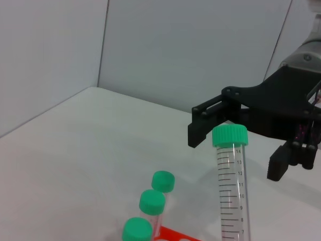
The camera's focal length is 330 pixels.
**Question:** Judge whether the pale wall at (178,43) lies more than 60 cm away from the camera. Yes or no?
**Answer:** Yes.

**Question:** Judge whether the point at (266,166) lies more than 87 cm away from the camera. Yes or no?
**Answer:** No.

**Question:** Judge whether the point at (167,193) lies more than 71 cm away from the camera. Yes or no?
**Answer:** No.

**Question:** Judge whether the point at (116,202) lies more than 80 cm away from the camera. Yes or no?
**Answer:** No.

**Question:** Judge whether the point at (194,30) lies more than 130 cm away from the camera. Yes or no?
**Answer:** No.

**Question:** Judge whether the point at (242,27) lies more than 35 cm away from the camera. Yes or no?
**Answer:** Yes.

